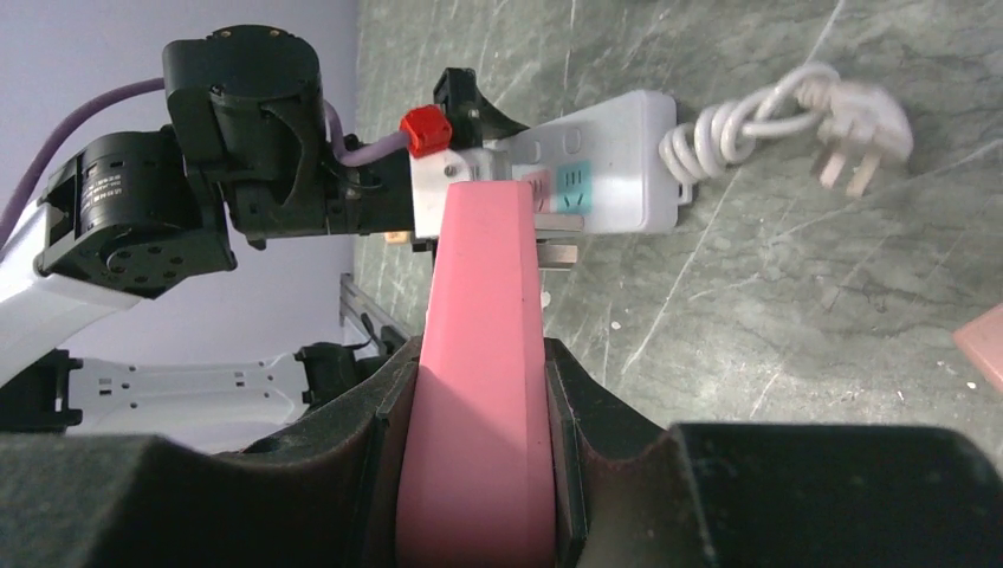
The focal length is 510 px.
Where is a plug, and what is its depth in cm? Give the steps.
Position in the image: (865, 133)
Endpoints: (845, 81), (869, 182)
Size in the image = √((869 − 845)² + (182 − 81)²) = 104 px
Physical size ≈ 4.5 cm
Distance from the camera = focal length × physical size ÷ size in the image = 510 × 4.5 ÷ 104 = 22.1 cm
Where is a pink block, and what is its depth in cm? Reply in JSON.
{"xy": [474, 499], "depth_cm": 9.4}
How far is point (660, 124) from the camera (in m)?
0.283
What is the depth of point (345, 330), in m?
0.889
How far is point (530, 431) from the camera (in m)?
0.105
